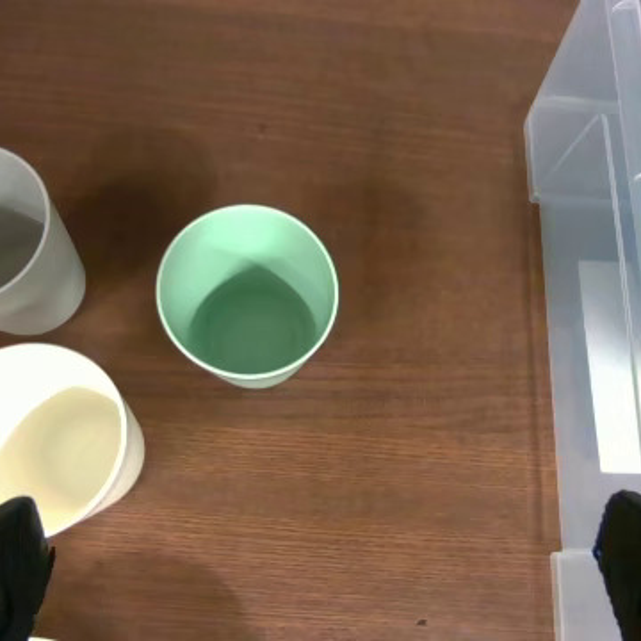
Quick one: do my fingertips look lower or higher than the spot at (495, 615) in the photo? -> higher
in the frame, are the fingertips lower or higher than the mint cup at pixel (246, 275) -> lower
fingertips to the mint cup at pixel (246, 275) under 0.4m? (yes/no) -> yes
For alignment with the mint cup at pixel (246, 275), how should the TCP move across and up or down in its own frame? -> 0.045m left, 0.043m down
